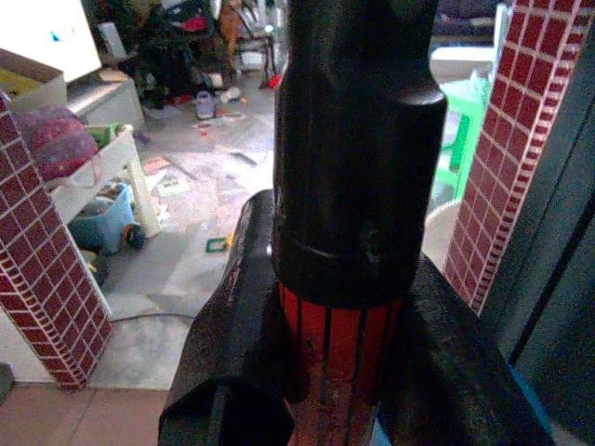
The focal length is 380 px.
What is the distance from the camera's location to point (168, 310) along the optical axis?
1.057 metres

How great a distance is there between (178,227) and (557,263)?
1.153m

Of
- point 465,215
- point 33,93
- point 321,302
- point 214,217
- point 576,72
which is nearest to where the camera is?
point 321,302

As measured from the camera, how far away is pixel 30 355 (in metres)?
0.844

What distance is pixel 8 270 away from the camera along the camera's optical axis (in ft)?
2.269

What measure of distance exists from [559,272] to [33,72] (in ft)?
4.458

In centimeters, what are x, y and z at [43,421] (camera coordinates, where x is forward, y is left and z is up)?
(83.1, 56.6, -43.7)

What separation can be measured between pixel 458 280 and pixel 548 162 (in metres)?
0.323

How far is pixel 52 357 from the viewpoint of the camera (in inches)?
32.53

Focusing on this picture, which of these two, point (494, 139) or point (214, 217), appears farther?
point (214, 217)

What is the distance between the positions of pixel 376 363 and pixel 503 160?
63.0cm

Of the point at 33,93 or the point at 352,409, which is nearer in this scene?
the point at 352,409

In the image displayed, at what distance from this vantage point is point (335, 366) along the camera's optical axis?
0.066 m

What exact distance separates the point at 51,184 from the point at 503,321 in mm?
1026

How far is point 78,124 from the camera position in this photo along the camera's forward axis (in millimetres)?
961

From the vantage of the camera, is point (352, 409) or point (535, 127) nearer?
point (352, 409)

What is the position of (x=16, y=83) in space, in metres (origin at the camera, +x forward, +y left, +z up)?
(1.048, 0.790, 0.387)

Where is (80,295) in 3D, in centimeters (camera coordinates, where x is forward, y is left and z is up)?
(88.8, 51.9, -17.1)

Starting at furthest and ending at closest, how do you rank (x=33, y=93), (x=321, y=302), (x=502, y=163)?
(x=33, y=93) > (x=502, y=163) > (x=321, y=302)

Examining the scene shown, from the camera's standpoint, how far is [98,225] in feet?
3.872

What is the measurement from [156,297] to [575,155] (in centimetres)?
103.2

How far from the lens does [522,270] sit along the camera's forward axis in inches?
26.14

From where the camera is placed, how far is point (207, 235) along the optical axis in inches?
52.54
